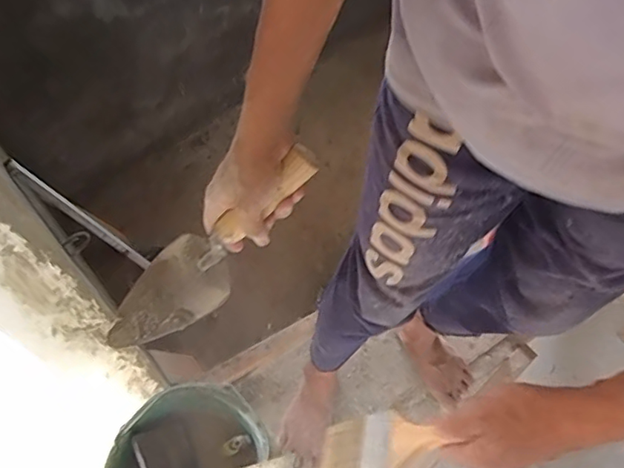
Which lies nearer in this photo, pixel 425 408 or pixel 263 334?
pixel 425 408

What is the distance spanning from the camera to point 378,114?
0.58 m

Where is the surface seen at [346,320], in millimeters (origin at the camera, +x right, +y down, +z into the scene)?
(51, 127, 814)

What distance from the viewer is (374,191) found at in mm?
624

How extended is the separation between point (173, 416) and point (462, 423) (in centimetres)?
61.9

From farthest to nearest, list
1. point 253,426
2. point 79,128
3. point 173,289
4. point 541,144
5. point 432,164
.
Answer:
point 79,128 → point 253,426 → point 173,289 → point 432,164 → point 541,144

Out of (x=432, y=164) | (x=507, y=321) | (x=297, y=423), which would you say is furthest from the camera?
(x=297, y=423)

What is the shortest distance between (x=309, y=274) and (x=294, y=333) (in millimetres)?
922

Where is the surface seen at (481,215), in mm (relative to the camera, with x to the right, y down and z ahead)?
(183, -20, 605)

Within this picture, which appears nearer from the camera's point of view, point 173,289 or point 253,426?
point 173,289

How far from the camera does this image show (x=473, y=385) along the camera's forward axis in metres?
1.17

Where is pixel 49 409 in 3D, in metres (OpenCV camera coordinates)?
(-1.029, 0.689, 2.118)

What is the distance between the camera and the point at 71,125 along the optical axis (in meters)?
1.99

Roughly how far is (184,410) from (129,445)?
106mm

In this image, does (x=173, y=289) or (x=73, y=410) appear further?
(x=73, y=410)

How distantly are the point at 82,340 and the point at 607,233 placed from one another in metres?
0.84

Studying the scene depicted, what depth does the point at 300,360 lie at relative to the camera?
114.6 centimetres

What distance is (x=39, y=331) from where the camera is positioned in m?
0.87

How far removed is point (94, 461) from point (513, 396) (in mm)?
2143

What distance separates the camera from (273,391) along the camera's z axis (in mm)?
1089

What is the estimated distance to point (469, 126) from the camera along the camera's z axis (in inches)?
17.19

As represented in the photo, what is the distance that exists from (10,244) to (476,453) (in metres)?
0.60

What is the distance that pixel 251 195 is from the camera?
1.610ft
